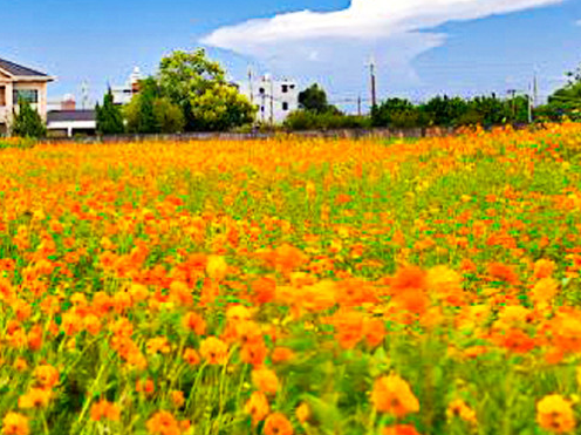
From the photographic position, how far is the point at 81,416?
90.9 inches

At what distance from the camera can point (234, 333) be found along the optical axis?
222 centimetres

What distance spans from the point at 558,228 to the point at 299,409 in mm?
4118

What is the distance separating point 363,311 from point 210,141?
349cm

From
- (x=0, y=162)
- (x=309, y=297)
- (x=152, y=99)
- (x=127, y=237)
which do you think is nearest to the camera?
(x=309, y=297)

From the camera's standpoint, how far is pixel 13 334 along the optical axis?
2510mm

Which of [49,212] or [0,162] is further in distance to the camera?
[0,162]

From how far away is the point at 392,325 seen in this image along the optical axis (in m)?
2.69

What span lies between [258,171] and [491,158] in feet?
8.42

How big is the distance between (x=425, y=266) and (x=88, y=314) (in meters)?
2.56

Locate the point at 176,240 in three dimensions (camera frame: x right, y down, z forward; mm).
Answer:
(-532, 109, 4725)

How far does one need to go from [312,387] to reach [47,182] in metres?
4.74

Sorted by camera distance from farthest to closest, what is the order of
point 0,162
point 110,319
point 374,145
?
point 374,145 > point 0,162 > point 110,319

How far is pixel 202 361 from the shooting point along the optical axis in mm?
2727

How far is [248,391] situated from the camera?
2689 millimetres

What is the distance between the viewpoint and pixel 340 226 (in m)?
5.19

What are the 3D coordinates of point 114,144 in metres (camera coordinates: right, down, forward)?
(-0.90, -0.37, 5.13)

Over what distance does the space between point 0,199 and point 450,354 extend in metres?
3.81

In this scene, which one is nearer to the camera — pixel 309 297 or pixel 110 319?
pixel 309 297

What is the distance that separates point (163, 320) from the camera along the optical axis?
2733 millimetres

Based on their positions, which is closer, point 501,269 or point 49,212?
point 501,269

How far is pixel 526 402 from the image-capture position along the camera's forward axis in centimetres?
219

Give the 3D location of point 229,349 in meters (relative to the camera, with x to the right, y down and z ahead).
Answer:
(-0.15, 0.32, 2.46)
